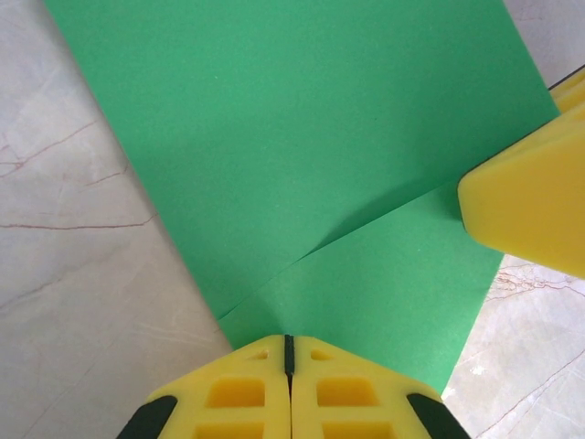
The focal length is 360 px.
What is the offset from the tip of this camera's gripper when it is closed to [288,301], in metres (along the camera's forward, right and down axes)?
(0.002, 0.000, -0.014)

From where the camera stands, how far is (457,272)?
0.113 metres

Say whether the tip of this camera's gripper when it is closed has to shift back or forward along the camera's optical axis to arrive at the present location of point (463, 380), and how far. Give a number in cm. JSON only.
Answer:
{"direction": "forward", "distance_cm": 3.4}

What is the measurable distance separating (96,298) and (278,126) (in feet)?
0.192

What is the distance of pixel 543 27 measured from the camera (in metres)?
0.135

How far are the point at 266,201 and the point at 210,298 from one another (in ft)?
0.091

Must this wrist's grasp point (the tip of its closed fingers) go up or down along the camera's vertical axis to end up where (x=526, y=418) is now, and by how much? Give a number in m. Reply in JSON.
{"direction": "down", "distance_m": 0.044}

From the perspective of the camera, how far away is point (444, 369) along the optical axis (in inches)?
4.64

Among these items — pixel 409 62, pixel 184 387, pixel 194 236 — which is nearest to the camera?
pixel 184 387

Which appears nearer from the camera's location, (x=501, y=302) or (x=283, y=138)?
(x=283, y=138)

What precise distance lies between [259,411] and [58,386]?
47 millimetres

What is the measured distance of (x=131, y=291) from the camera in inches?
3.17

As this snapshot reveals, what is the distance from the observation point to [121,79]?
77 mm

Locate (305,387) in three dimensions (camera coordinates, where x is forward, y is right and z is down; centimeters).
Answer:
(6.5, 0.3, 3.0)

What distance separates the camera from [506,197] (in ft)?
0.259

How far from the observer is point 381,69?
0.337 ft

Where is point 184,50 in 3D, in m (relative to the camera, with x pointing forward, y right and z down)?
(0.082, -0.024, -0.039)

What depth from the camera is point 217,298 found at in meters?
0.088

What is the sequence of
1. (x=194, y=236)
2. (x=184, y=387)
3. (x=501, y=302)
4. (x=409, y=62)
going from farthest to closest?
(x=501, y=302)
(x=409, y=62)
(x=194, y=236)
(x=184, y=387)

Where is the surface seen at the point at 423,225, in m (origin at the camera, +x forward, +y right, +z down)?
(0.107, 0.041, 0.001)

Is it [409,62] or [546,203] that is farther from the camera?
[409,62]

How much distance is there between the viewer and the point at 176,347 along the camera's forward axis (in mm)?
85

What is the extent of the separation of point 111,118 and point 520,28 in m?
0.143

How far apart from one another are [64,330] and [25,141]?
1.57 inches

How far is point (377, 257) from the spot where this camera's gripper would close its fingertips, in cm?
3.7

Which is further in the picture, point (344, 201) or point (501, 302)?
point (501, 302)

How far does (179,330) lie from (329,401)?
0.038 metres
